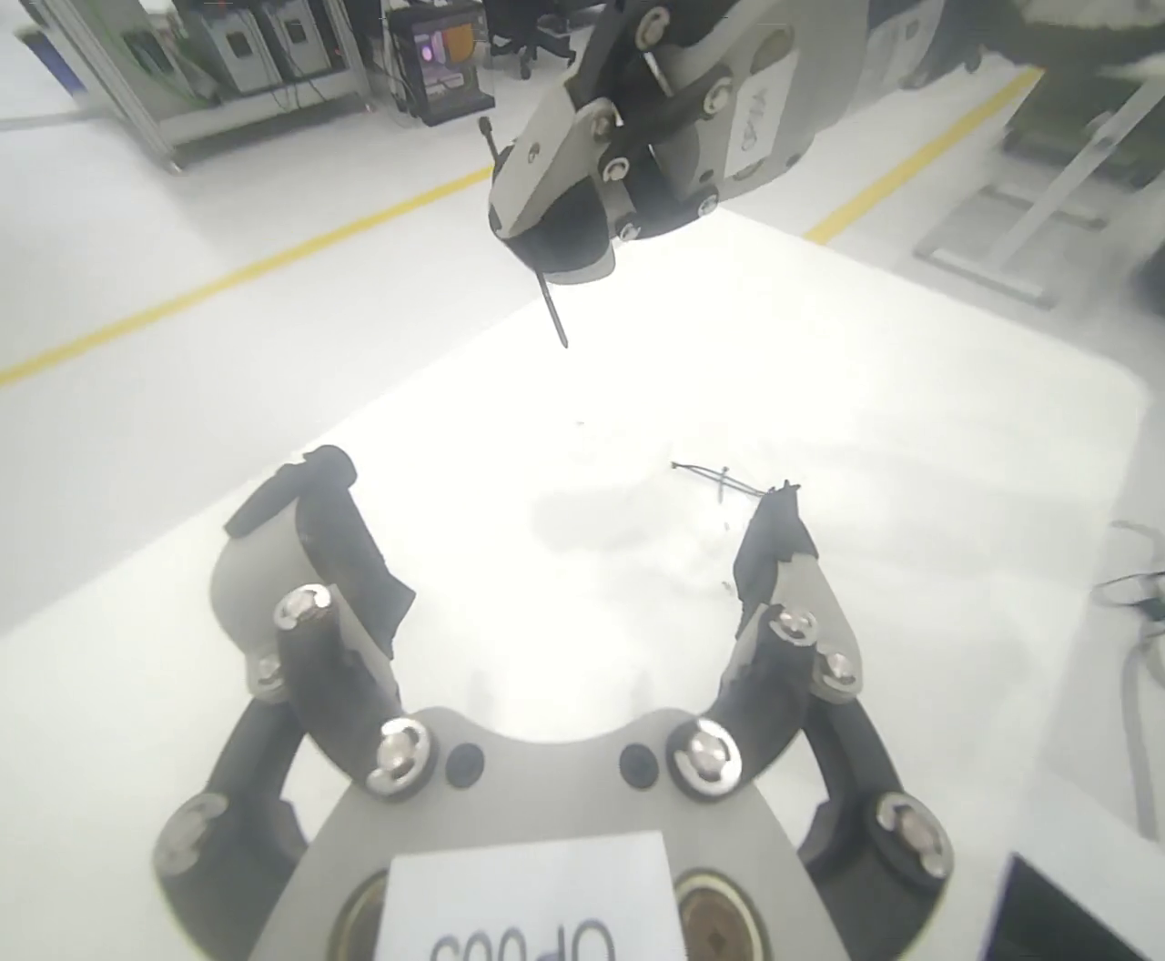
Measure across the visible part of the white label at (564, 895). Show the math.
Physical size ≈ 3.4 cm
Edges: (384, 895), (673, 895)
Size in pixels = 673 - 384 = 289 px
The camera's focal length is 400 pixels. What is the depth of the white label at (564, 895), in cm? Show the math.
Depth = focal length * physical size / size in pixels = 400 * 3.4 / 289 = 4.7 cm
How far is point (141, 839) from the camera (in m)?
0.257
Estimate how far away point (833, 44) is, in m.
0.116
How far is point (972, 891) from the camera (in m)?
0.238
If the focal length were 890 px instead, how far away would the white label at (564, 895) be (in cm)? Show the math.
Depth = focal length * physical size / size in pixels = 890 * 3.4 / 289 = 10.5 cm
